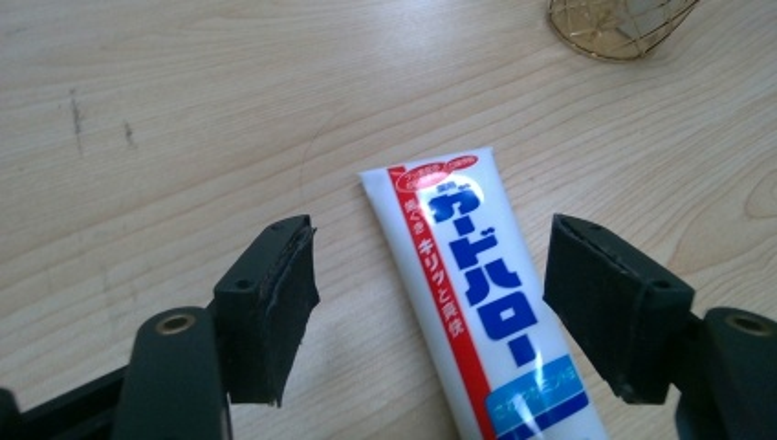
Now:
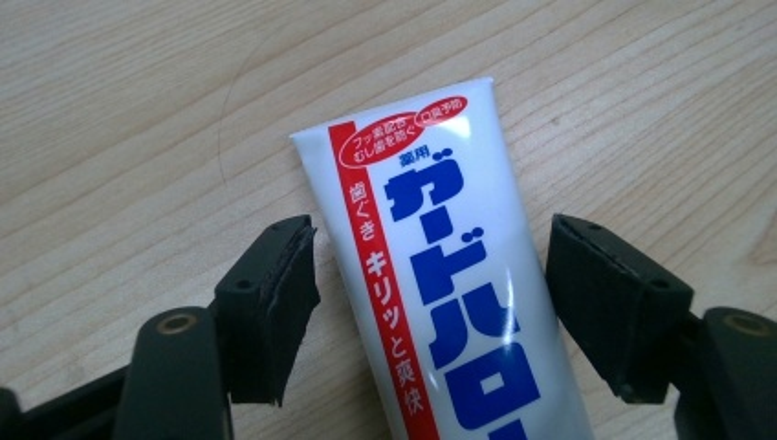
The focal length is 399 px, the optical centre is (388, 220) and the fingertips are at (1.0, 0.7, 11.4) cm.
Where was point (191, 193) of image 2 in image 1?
[279, 210]
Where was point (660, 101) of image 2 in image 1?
[599, 171]
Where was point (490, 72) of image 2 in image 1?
[489, 145]
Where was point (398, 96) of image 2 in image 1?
[429, 155]
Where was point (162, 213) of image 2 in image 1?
[256, 222]
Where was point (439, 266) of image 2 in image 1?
[467, 248]
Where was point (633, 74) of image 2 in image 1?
[580, 154]
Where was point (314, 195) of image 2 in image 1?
[374, 210]
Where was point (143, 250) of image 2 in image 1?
[240, 247]
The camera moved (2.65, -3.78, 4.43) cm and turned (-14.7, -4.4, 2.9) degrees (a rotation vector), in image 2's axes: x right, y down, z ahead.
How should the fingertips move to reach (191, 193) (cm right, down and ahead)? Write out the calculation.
Same point in image 1: (279, 210)
Lens distortion: small
With the camera's turn undone = (279, 210) rotated by (14.7, 4.4, -2.9) degrees = (305, 111)
Parallax in x = 305 - 191 = 114 px
Pixels from centre = 305 - 388 = -83 px
Depth = (focal length × move right - pixels from centre × move ahead) / parallax = (399 × 2.65 - (-83) × 4.43) / 114 = (1057.35 - (-367.69)) / 114 = 1425.04 / 114 = 12.5 cm
Right of the camera = (x - centre x) × depth / focal length = (191 - 388) × 12.5 / 399 = -6.2 cm
Down from the camera = (y - centre y) × depth / focal length = (193 - 220) × 12.5 / 399 = -0.8 cm
From the fingertips = (right, down, depth) - fingertips = (-6.2, -0.8, 12.5) - (1.0, 0.7, 11.4) = (-7.2, -1.5, 1.1) cm
Between the fingers? no
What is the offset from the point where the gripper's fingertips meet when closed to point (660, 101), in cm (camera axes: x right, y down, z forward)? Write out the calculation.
Same point in image 1: (599, 171)
Lens distortion: small
With the camera's turn undone = (599, 171) rotated by (14.7, 4.4, -2.9) degrees = (652, 43)
Parallax in y = 43 - 101 = -58 px
Pixels from centre = 43 - 220 = -177 px
Depth = (focal length × move down - pixels from centre × move ahead) / parallax = (399 × (-3.78) - (-177) × 4.43) / (-58) = (-1508.22 - (-784.11)) / (-58) = -724.11 / (-58) = 12.5 cm
Right of the camera = (x - centre x) × depth / focal length = (660 - 388) × 12.5 / 399 = 8.5 cm
Down from the camera = (y - centre y) × depth / focal length = (101 - 220) × 12.5 / 399 = -3.7 cm
From the fingertips = (right, down, depth) - fingertips = (8.5, -3.7, 12.5) - (1.0, 0.7, 11.4) = (7.5, -4.4, 1.1) cm
Between the fingers? no
